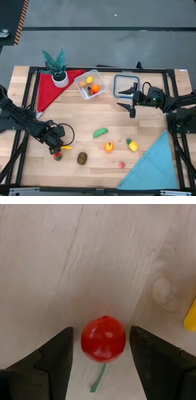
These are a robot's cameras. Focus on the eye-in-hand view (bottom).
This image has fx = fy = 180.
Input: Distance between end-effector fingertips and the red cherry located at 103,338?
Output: 21 millimetres
